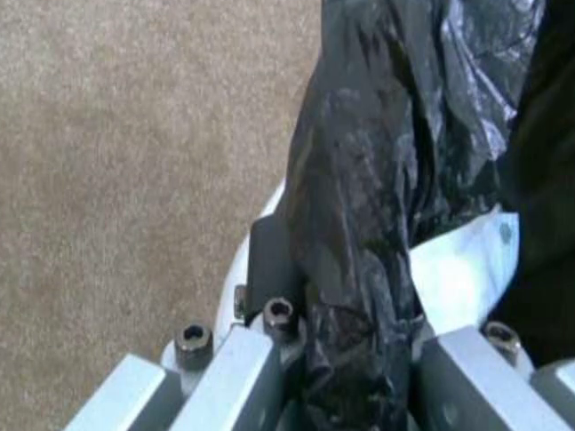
**Question:** Answer this for the image: the point at (245, 74) closer to the camera than the point at (61, 107)? Yes or no?
**Answer:** No

**Question:** How far is the point at (12, 296) from me, looking through this camera? In m, please. A rough figure will do. Digits only.
**Answer:** 0.35

**Question:** So how far away from us is the point at (53, 71) in this picture? In m, please. A rough figure will do. Digits only.
**Answer:** 0.40

